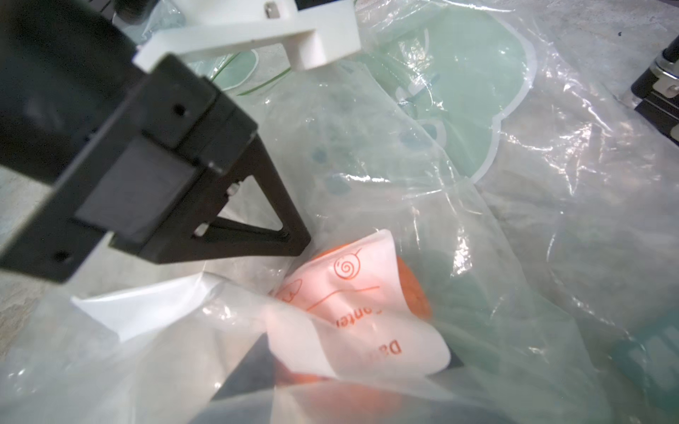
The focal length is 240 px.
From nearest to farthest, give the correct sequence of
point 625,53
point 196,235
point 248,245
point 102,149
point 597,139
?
1. point 102,149
2. point 196,235
3. point 248,245
4. point 597,139
5. point 625,53

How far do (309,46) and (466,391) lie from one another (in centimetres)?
13.7

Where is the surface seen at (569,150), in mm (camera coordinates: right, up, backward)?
(149, 37, -159)

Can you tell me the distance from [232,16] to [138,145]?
0.064 metres

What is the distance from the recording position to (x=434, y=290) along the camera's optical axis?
13.3 centimetres

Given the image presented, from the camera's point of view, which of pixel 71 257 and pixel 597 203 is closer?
pixel 71 257

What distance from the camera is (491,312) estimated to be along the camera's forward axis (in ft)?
0.409

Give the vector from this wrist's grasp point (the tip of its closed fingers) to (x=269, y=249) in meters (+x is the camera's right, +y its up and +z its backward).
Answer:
(-0.045, 0.029, -0.044)

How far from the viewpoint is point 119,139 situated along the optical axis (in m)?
0.061

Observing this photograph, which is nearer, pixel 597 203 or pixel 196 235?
pixel 196 235

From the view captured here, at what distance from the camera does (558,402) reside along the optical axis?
0.106 meters

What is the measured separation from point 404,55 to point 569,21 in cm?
18.8

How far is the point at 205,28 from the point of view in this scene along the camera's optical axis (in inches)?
3.34

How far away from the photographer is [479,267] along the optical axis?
134mm

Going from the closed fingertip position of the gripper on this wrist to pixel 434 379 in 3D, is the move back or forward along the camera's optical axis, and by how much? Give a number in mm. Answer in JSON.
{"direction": "back", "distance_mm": 21}

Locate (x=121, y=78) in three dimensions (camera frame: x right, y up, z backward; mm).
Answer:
(-73, 40, -77)

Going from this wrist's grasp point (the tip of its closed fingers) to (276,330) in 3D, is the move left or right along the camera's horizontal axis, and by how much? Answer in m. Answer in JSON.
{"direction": "left", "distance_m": 0.024}

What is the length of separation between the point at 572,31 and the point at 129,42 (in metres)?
0.343

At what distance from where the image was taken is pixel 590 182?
0.149m

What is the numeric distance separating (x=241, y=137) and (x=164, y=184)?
0.085 ft

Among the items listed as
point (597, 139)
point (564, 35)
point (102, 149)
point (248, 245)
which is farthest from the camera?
point (564, 35)

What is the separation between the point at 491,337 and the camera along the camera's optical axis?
12.0cm

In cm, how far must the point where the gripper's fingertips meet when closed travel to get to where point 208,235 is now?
7.7

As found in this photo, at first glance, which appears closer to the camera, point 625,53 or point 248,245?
point 248,245

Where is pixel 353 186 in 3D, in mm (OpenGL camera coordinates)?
(6, 15, -164)

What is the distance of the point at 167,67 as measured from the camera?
0.203 feet
